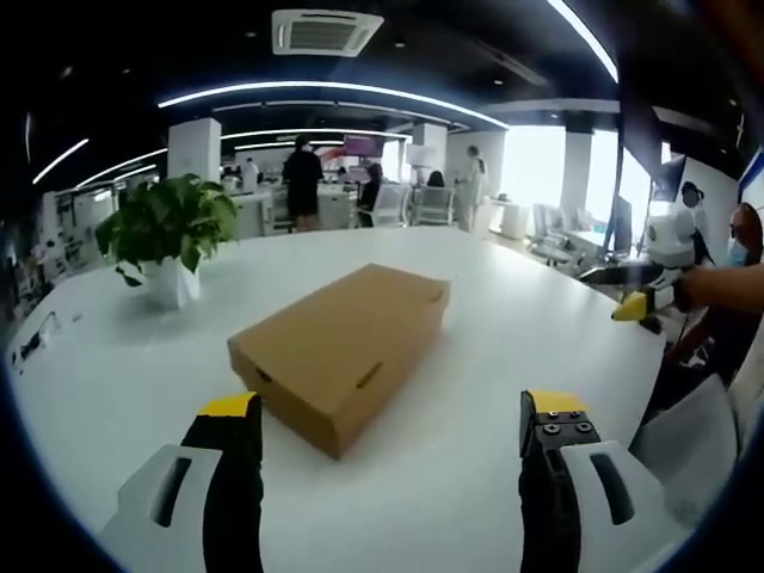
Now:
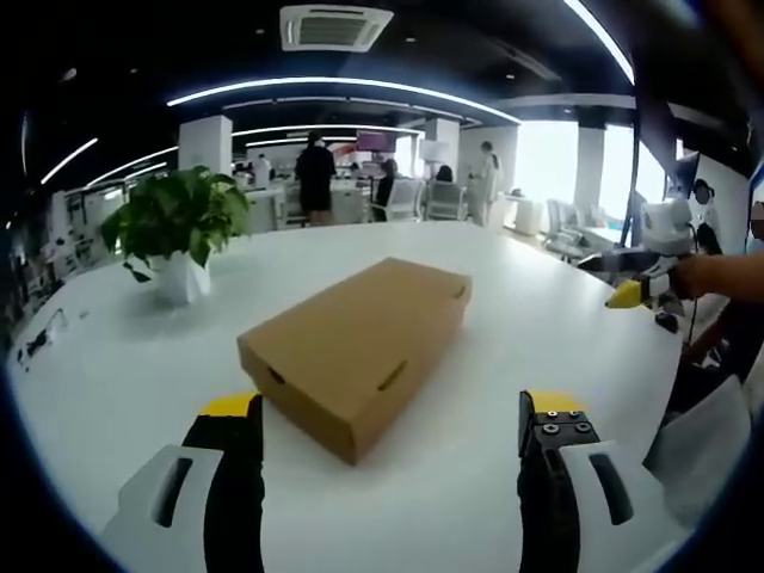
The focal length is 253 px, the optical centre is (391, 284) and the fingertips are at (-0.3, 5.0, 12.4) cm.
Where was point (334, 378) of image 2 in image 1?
[316, 377]
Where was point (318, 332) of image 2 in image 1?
[302, 335]
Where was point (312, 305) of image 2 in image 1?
[297, 309]
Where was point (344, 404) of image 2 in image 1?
[325, 400]
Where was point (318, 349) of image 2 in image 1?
[302, 350]
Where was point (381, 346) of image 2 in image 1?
[360, 348]
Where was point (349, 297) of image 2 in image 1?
[331, 302]
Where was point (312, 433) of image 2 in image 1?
[297, 430]
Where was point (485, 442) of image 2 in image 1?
[467, 440]
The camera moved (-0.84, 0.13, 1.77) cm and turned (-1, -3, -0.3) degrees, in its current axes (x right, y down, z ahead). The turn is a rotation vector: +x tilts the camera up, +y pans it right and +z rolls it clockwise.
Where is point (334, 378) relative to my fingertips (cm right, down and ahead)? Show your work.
Same point in image 1: (316, 377)
Lens distortion: small
Without the rotation = (316, 377) rotated by (1, 3, 0.3) degrees = (330, 370)
Disparity in y = 370 − 378 = -8 px, too small to triangulate
Depth ≈ 19.0 cm
Right of the camera ≈ -4.6 cm
Down from the camera ≈ 7.6 cm
Offset = (right, down, depth) − fingertips = (-4.6, 7.6, 19.0) − (-0.3, 5.0, 12.4) = (-4.3, 2.6, 6.6) cm
Would closing now pinch that exact spot? no
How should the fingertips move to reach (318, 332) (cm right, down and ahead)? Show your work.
Same point in image 1: (302, 335)
Lens distortion: small
Without the rotation = (302, 335) rotated by (1, 3, 0.3) degrees = (317, 329)
Disparity in y = 329 − 332 = -3 px, too small to triangulate
Depth ≈ 24.4 cm
Right of the camera ≈ -7.4 cm
Down from the camera ≈ 4.8 cm
Offset = (right, down, depth) − fingertips = (-7.4, 4.8, 24.4) − (-0.3, 5.0, 12.4) = (-7.1, -0.2, 12.0) cm
Would closing now pinch that exact spot? no
